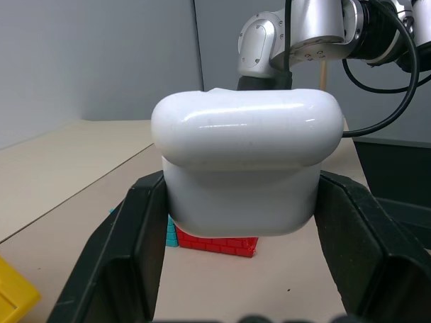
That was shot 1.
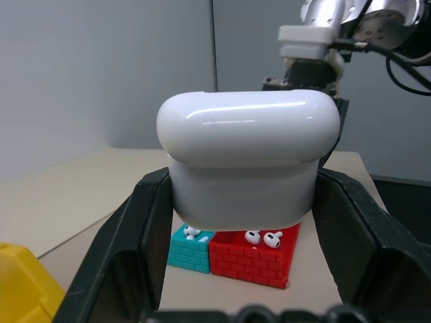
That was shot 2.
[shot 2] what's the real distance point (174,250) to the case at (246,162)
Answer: Estimated: 21.2 centimeters.
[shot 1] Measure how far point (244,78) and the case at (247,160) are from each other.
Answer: About 27.1 centimeters apart.
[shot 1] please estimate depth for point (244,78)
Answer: Somewhere near 32.6 centimeters.
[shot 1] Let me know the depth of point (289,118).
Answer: Approximately 7.1 centimeters.
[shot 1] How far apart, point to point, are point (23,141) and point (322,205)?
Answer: I get 84.8 centimeters.
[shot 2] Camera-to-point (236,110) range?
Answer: The camera is 7.3 centimeters from point (236,110).
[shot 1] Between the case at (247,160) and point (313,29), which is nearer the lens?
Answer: Looks like the case at (247,160).
